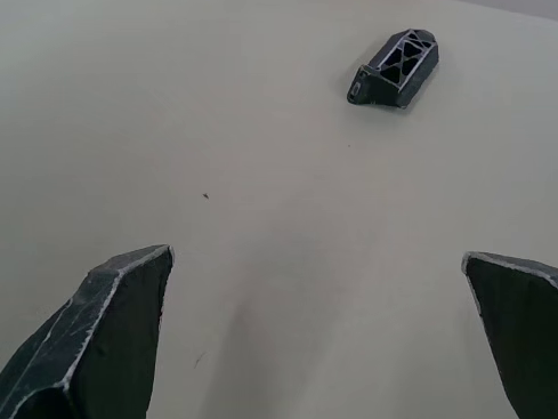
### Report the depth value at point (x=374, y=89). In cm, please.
19.5 cm.

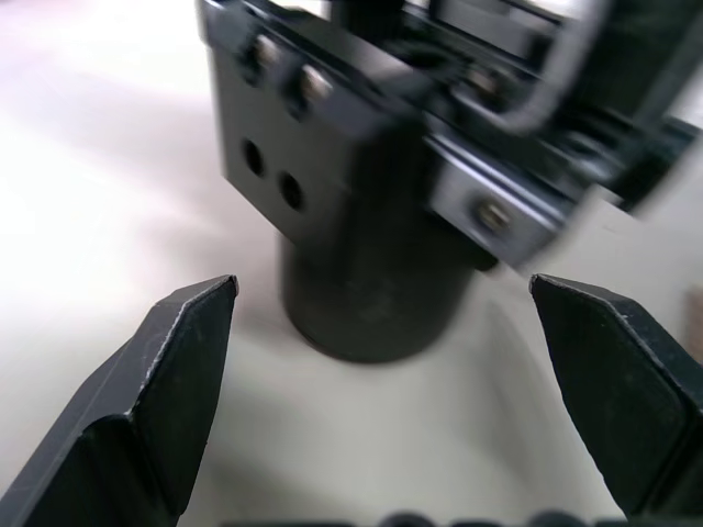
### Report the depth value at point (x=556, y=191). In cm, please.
6.3 cm.

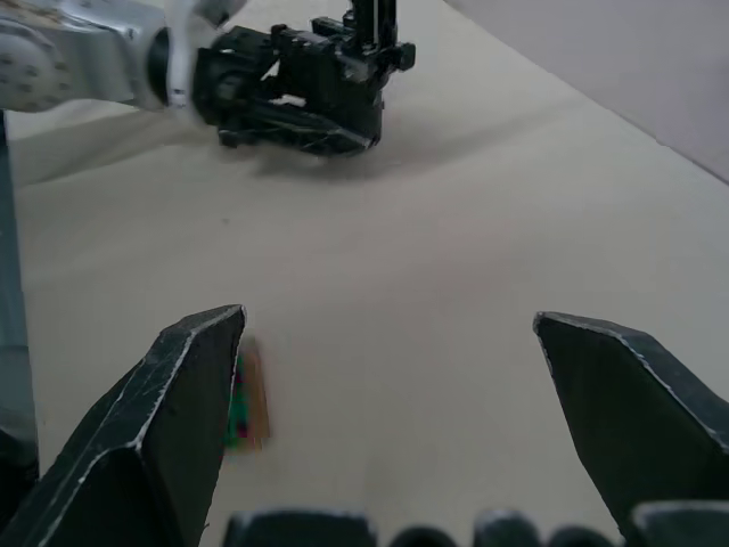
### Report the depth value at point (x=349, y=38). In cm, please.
22.9 cm.

